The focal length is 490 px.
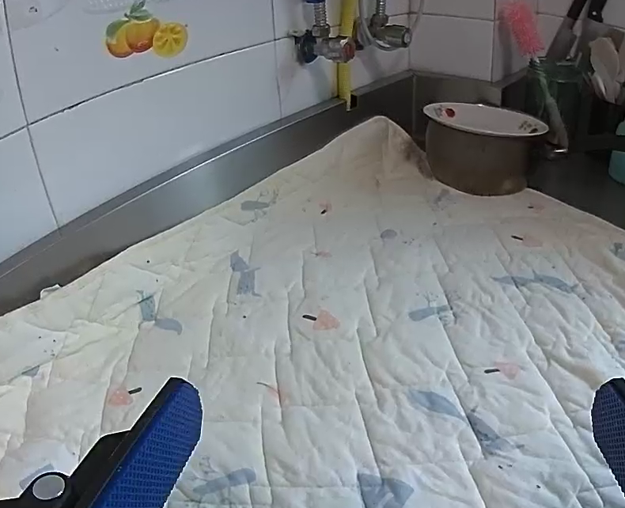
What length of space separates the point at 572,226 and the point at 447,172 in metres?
0.193

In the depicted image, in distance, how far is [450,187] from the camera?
2.201 feet

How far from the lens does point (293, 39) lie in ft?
1.980

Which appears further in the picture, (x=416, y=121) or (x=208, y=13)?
(x=416, y=121)

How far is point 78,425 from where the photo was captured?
1.231 feet

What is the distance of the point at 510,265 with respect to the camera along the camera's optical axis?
505 mm

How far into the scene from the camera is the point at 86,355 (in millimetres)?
444

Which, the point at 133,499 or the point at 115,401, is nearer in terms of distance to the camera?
the point at 133,499

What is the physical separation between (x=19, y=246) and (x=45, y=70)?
0.165 metres

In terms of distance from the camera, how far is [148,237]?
50.4cm

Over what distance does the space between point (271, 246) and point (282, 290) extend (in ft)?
0.281

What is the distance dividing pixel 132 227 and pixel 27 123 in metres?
0.157

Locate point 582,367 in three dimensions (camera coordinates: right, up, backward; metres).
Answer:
(0.230, -0.101, -0.368)

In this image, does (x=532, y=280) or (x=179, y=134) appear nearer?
(x=532, y=280)

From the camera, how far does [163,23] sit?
1.498ft

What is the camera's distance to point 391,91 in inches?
30.42

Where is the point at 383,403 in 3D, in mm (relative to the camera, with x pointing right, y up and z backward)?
(54, -120, -377)

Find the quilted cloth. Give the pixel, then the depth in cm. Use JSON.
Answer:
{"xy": [361, 335], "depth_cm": 44.5}
